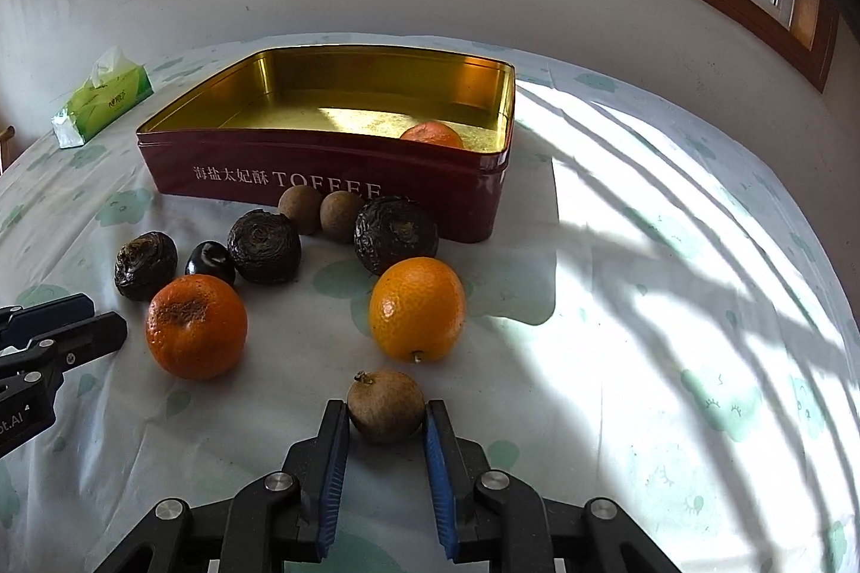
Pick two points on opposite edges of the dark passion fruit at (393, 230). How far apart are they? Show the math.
Real span ≈ 3.5 cm
Edge pixels: (354, 244), (432, 218)
Span in the image = √((432 - 354)² + (244 - 218)²) = 82 px
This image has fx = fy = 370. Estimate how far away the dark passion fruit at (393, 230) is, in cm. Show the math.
Depth = focal length · real span / span in the image = 370 · 3.5 / 82 = 15.8 cm
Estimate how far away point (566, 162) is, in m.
0.225
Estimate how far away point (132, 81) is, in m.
0.324
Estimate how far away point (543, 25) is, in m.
0.424
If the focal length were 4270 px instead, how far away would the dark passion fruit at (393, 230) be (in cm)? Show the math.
Depth = focal length · real span / span in the image = 4270 · 3.5 / 82 = 182.3 cm
